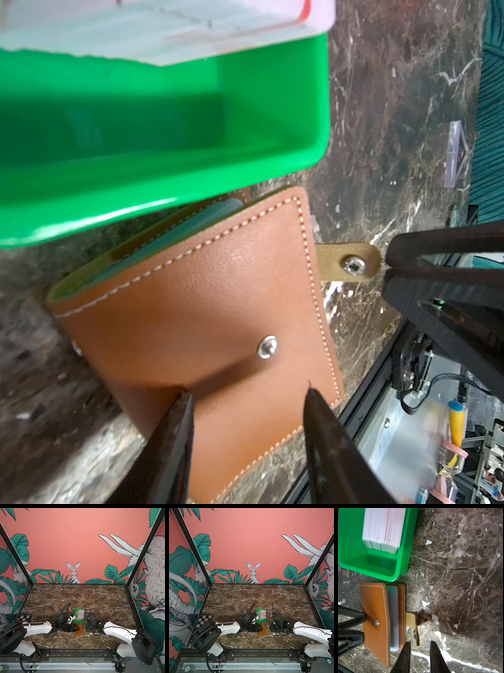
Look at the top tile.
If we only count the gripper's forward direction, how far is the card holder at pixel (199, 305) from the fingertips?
0.7 cm
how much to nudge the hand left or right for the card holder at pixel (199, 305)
1.3 cm left
